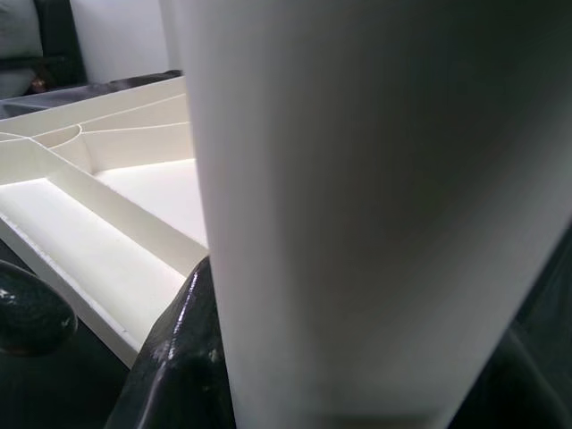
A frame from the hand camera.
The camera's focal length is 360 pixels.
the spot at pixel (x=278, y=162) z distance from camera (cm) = 5
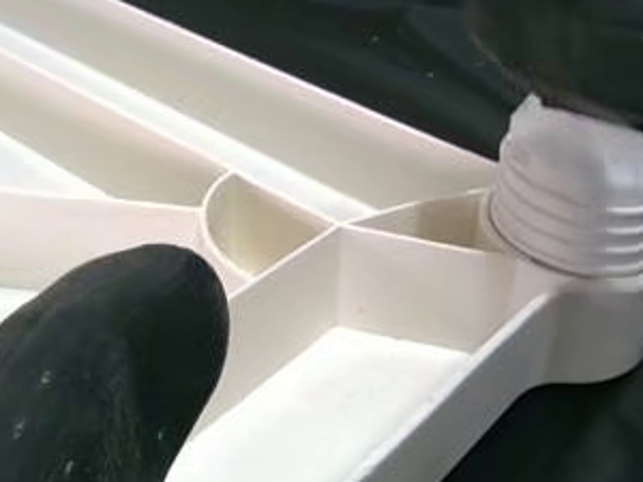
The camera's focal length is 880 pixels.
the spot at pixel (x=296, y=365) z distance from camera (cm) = 20
